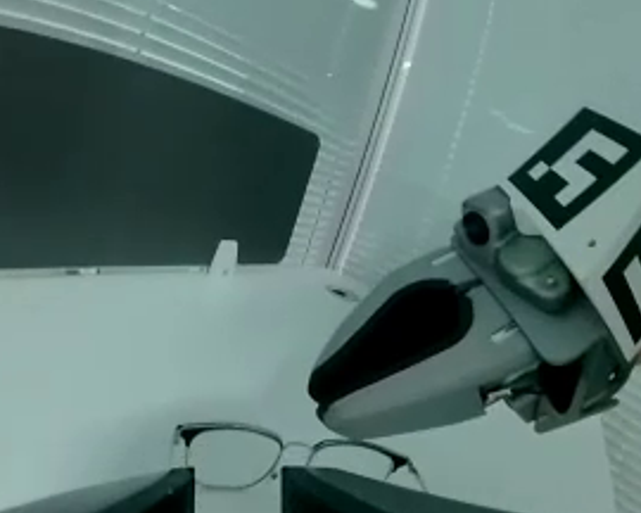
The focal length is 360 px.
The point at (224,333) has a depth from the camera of 36 cm.
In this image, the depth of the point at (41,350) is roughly 22 cm.
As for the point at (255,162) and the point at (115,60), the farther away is the point at (255,162).
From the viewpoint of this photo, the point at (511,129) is 69 cm away.
